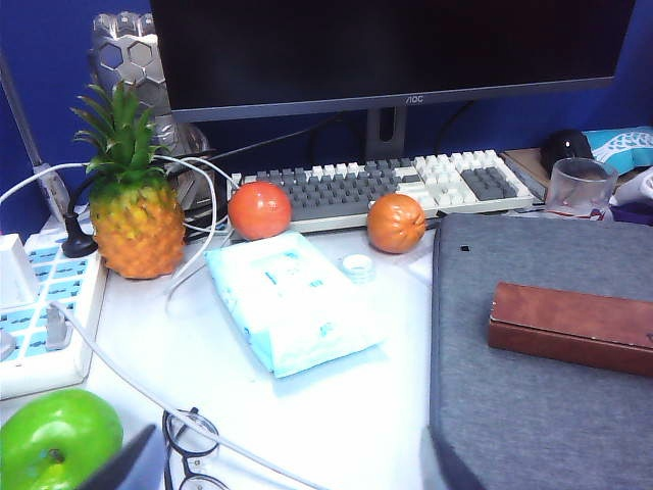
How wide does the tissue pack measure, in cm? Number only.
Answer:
12.6
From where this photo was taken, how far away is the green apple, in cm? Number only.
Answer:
31.1
